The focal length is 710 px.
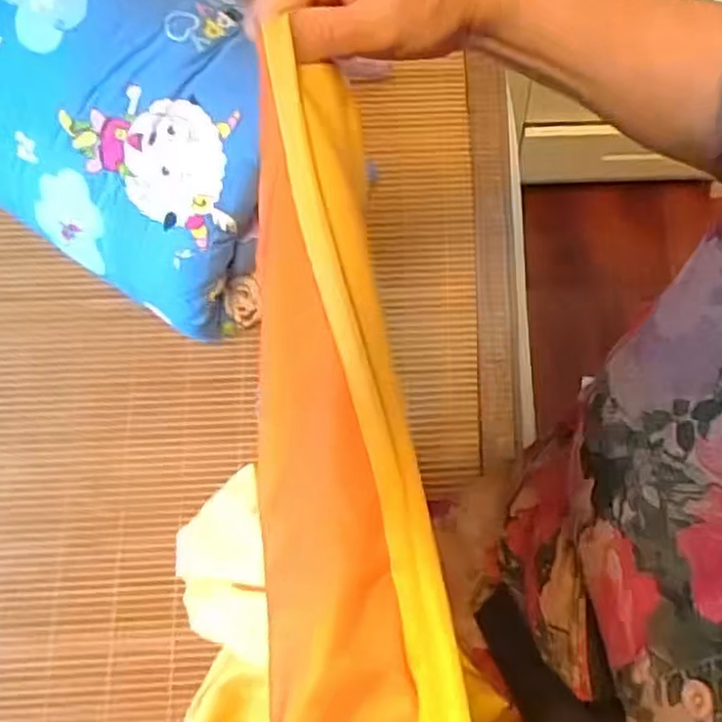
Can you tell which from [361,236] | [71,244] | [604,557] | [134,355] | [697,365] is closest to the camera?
[697,365]

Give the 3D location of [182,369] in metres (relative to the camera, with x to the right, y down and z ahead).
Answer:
(-0.211, 0.011, 0.906)

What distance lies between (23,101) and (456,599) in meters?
0.639

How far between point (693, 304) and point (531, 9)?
19.0cm

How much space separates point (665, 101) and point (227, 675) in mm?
635

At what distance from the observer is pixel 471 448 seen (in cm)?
82.5

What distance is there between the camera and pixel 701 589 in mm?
229

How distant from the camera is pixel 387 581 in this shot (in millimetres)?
255

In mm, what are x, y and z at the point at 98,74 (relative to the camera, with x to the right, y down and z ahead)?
(-249, -278, 732)

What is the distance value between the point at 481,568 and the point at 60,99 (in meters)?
0.603

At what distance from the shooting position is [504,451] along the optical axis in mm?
824

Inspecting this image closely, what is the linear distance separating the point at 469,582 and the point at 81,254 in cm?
56.4

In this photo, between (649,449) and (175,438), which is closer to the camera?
(649,449)

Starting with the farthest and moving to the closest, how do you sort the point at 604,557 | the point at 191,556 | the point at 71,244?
the point at 71,244
the point at 191,556
the point at 604,557

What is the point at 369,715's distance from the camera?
9.20 inches

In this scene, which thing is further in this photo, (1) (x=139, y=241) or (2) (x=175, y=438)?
(2) (x=175, y=438)

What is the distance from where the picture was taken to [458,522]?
0.536 meters

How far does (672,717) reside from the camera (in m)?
0.241

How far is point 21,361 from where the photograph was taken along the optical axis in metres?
0.939

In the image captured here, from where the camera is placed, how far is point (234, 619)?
2.165 ft

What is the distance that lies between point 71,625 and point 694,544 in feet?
2.562

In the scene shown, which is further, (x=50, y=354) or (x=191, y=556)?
(x=50, y=354)

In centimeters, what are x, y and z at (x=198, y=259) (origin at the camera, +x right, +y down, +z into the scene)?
(-15.9, -10.3, 75.1)
